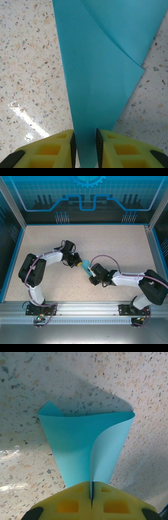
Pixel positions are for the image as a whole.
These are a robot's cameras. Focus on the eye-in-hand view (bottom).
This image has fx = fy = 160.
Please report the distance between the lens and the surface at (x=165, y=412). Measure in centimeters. 17 centimeters
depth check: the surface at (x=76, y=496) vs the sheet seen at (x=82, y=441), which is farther the sheet seen at (x=82, y=441)
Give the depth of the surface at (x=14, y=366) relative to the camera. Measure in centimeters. 7 centimeters
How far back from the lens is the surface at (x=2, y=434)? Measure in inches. 3 inches
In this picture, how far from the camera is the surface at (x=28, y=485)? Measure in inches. 5 inches
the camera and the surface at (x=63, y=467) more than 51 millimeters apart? yes
